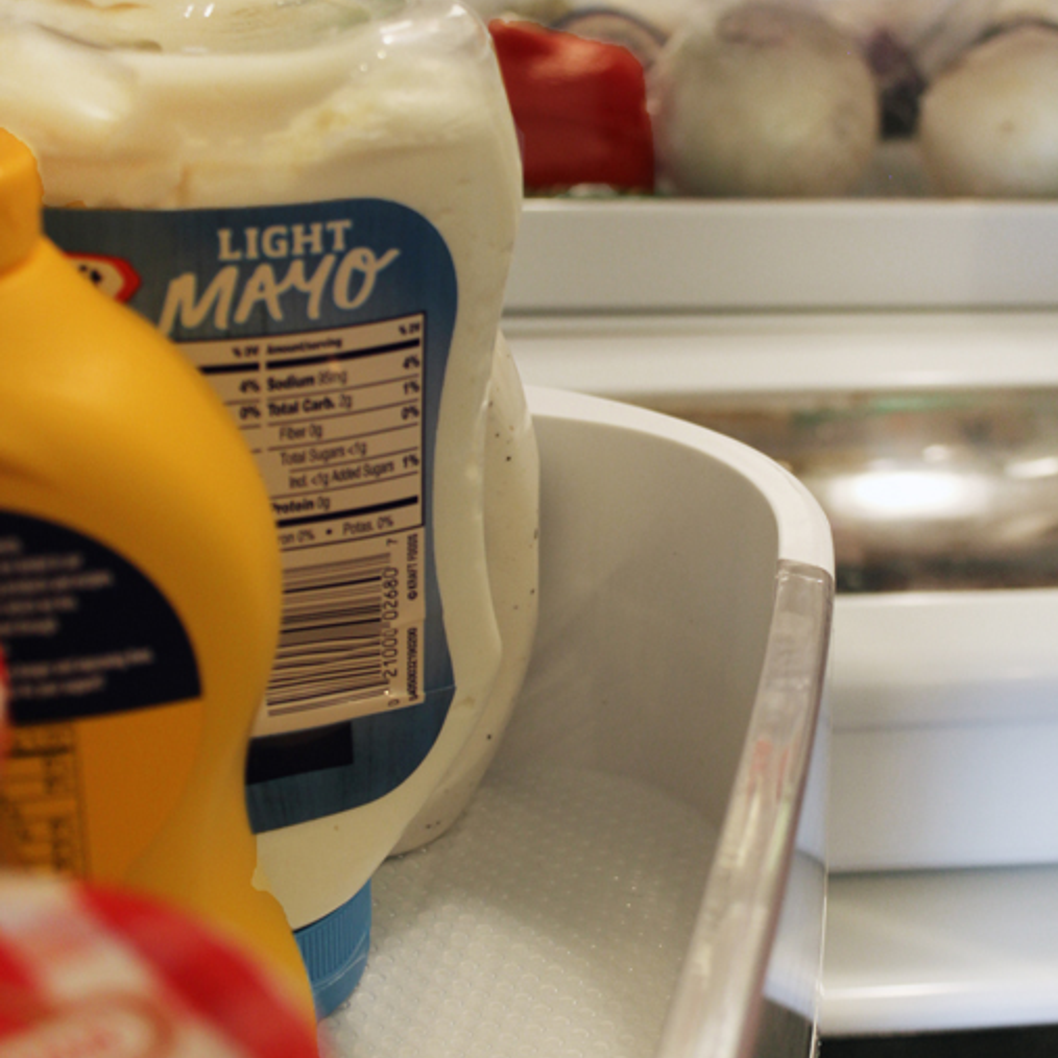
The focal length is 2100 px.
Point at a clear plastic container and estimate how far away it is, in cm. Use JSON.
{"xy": [919, 28], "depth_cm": 87.6}
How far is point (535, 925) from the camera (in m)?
0.447
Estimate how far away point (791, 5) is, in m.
0.861
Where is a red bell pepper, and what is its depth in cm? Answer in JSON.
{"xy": [574, 109], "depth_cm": 80.7}
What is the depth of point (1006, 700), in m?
0.649
